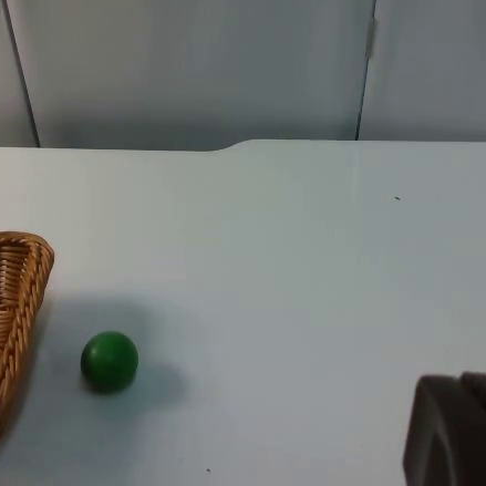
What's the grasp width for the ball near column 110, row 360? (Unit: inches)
1.7

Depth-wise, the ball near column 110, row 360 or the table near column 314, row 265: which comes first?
ball

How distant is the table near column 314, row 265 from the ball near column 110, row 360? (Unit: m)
0.221

